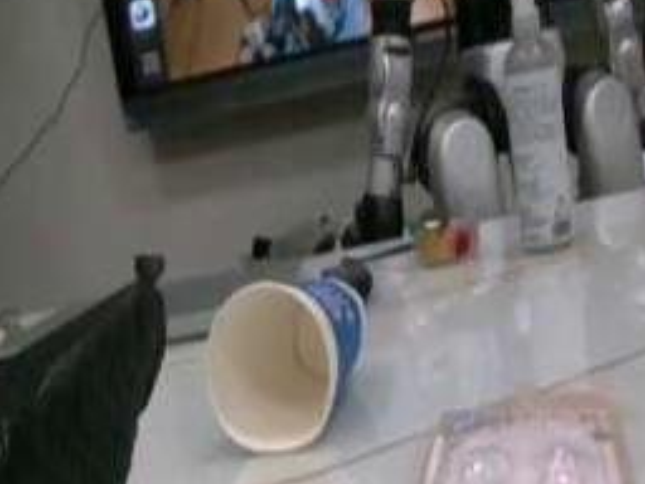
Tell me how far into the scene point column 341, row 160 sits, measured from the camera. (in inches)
About 103.9in.
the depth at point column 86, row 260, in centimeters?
About 284.0cm.
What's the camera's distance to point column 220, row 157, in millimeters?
About 2708mm.
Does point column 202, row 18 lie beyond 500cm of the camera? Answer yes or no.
No.
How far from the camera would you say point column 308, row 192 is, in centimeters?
About 267.1cm.
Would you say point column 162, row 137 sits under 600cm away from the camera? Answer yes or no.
Yes.
